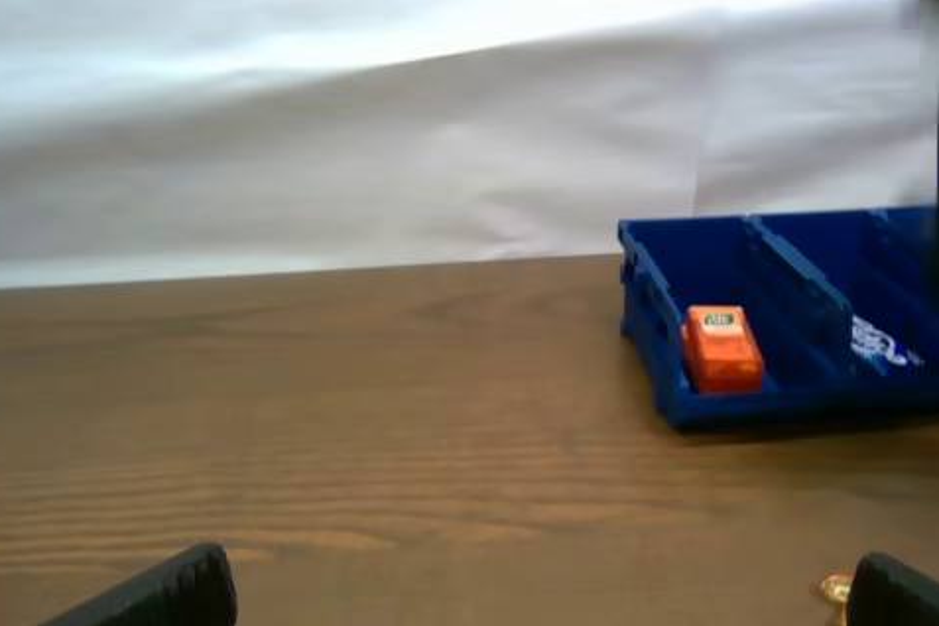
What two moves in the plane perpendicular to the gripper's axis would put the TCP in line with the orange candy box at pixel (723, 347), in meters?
Right: 0.100 m; down: 0.095 m
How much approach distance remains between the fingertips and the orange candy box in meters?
About 0.283 m
